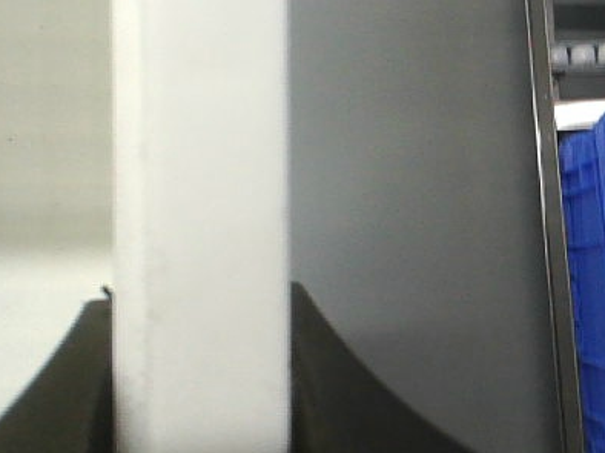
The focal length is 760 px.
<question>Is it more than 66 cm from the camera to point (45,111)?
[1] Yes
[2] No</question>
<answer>[2] No</answer>
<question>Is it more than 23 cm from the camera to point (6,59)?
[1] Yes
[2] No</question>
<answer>[1] Yes</answer>
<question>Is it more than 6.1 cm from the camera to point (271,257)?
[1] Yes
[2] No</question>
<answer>[1] Yes</answer>
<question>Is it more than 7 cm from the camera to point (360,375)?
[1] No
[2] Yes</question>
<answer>[2] Yes</answer>
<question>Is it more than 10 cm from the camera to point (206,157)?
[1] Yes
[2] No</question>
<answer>[2] No</answer>
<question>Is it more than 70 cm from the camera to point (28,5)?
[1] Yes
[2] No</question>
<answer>[2] No</answer>
